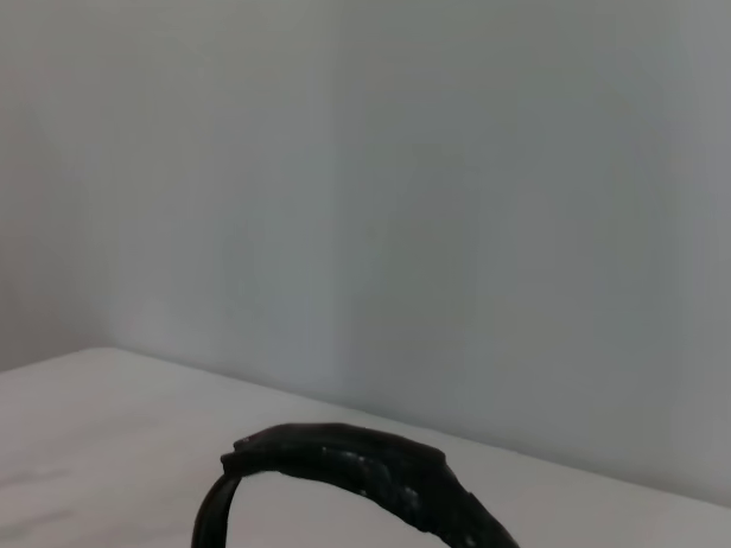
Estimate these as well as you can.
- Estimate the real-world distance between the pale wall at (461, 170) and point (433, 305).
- 11.1 centimeters
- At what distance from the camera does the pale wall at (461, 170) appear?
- 52.3 centimeters
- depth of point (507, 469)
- 50.2 centimeters
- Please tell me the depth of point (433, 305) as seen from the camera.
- 56.6 centimeters
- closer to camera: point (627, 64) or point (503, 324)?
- point (627, 64)
